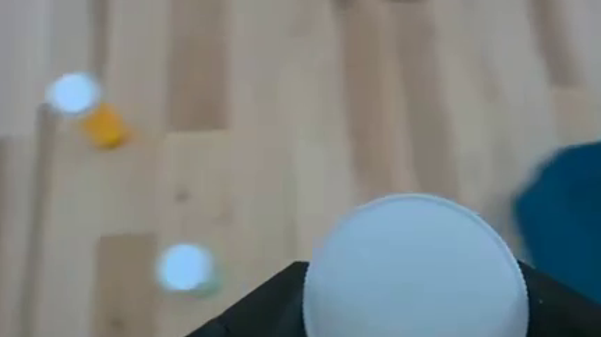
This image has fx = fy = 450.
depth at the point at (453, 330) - 3 inches
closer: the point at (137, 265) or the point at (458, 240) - the point at (458, 240)
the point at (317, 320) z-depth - 3 inches
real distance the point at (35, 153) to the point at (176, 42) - 5 inches
